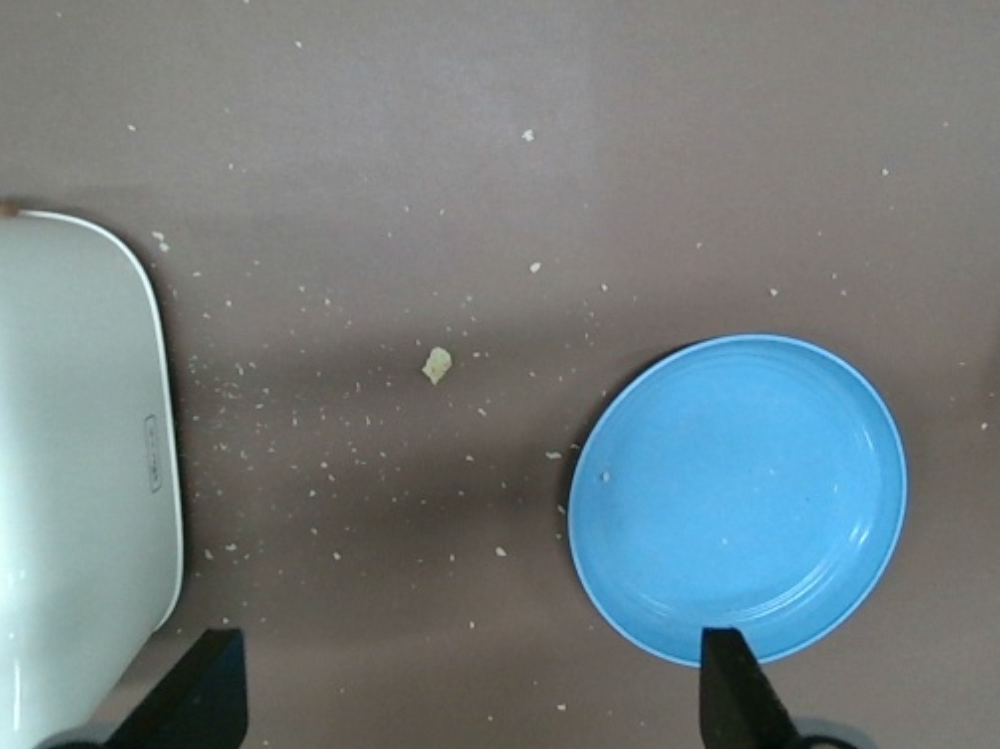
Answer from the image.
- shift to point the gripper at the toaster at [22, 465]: 16.3 centimetres to the left, 1.5 centimetres up
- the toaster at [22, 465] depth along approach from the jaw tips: 10.0 centimetres
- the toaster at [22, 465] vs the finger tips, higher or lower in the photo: higher
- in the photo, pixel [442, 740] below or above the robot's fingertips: below
